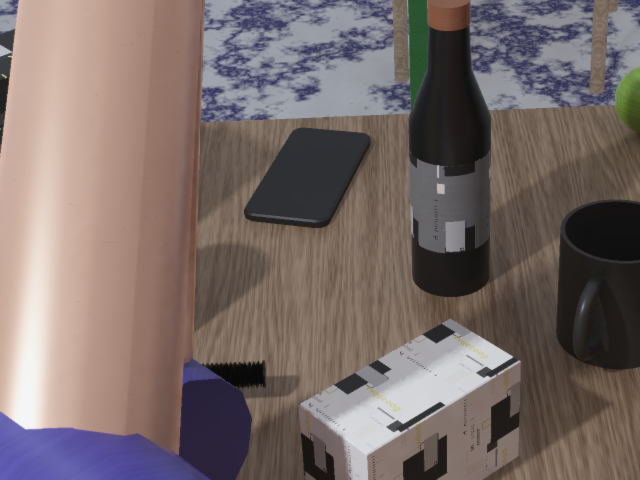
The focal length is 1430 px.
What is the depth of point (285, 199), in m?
1.210
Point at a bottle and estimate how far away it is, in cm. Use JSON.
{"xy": [450, 161], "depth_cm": 102.7}
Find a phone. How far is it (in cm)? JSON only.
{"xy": [308, 178], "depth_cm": 123.7}
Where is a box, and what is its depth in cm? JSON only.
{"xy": [418, 413], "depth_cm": 85.6}
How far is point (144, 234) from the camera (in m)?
0.521
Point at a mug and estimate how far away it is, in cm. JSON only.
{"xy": [600, 284], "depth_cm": 96.2}
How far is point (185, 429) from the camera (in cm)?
75.7
